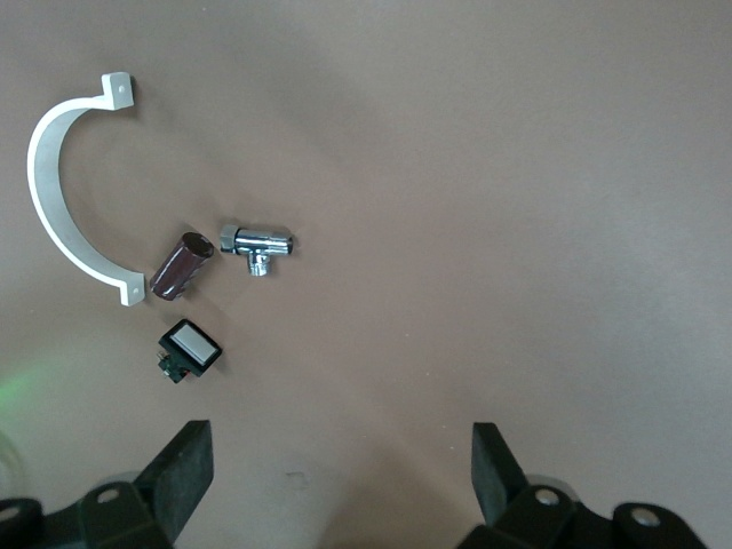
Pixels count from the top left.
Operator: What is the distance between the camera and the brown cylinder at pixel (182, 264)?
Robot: 37.7 cm.
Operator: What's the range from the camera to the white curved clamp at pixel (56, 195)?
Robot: 39.8 cm.
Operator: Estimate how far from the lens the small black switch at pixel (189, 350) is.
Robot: 40.7 cm.
